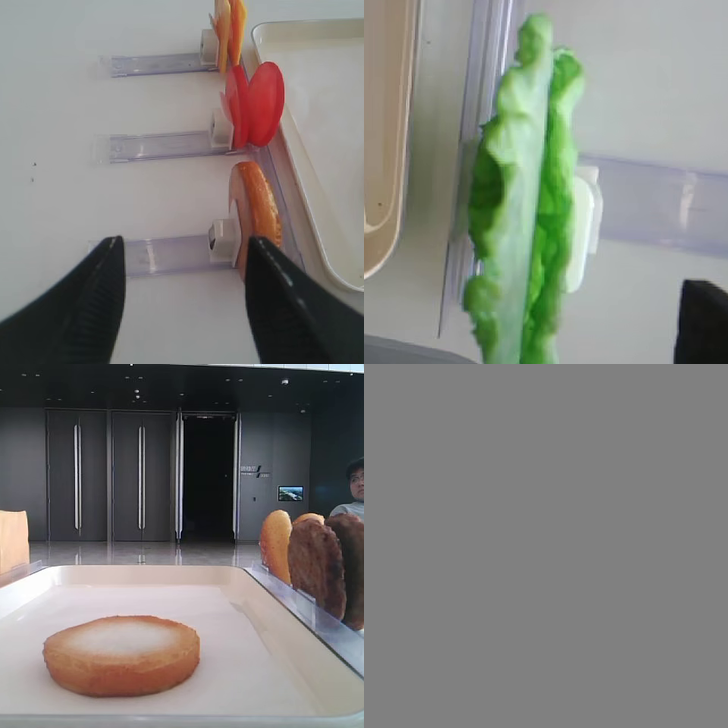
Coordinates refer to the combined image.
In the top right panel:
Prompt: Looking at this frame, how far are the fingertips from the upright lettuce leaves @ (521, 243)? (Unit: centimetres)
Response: 2.0 cm

